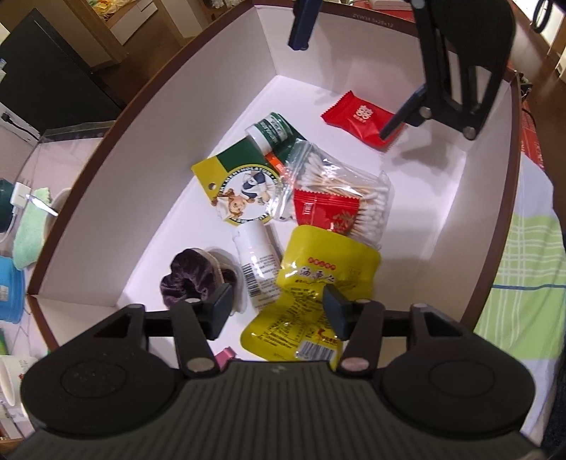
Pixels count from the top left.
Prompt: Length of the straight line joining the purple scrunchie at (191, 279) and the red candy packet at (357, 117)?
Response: 20.6 cm

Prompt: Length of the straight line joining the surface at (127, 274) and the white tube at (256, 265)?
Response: 14.9 cm

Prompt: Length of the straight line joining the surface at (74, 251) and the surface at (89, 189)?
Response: 5.5 cm

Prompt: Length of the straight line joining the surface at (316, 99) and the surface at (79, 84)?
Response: 84.5 cm

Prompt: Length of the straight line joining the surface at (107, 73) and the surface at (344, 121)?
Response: 271.7 cm

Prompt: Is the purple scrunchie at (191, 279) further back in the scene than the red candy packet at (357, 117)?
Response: nope

